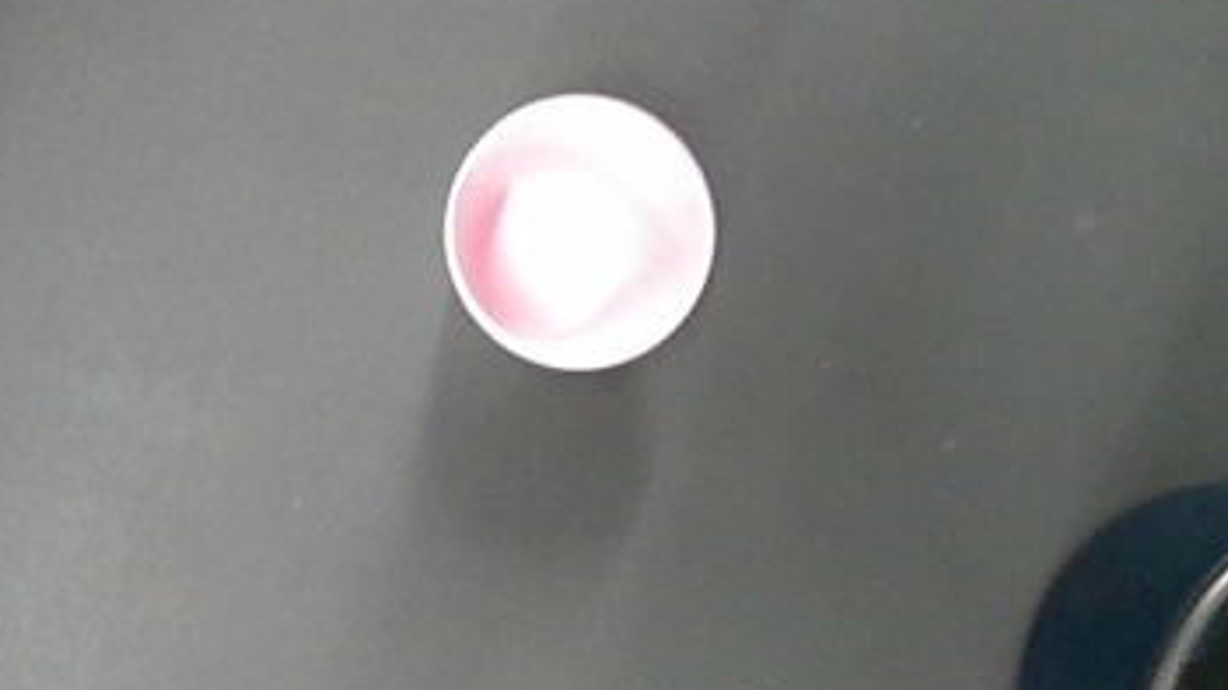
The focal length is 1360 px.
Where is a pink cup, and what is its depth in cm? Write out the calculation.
Pixel: (582, 229)
Edge pixels: (579, 96), (579, 369)
Size in the image = 369 - 96 = 273 px
True size ≈ 7.6 cm
Depth = focal length · true size / size in the image = 1360 · 7.6 / 273 = 37.9 cm
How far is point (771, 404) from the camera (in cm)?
46.0
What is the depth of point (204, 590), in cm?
44.5
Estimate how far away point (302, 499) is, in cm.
44.9
